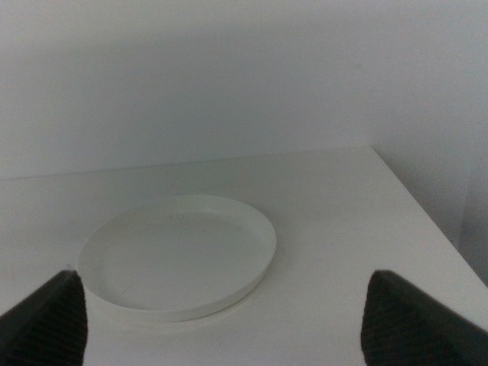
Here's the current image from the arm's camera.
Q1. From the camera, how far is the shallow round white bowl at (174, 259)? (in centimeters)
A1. 44.2

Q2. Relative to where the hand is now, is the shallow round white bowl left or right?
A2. left

